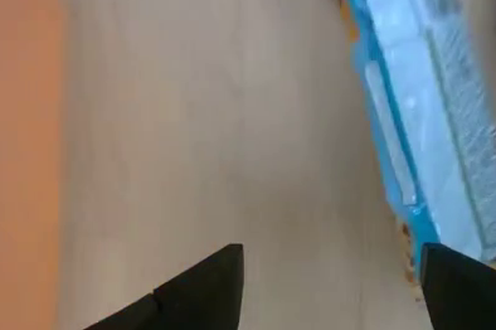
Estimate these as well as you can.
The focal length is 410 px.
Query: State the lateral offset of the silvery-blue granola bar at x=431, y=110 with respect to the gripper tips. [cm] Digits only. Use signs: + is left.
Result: -3.7
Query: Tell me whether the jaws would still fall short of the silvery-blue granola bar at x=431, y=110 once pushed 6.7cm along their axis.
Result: No.
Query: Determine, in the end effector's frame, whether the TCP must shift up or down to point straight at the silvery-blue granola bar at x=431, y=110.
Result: up
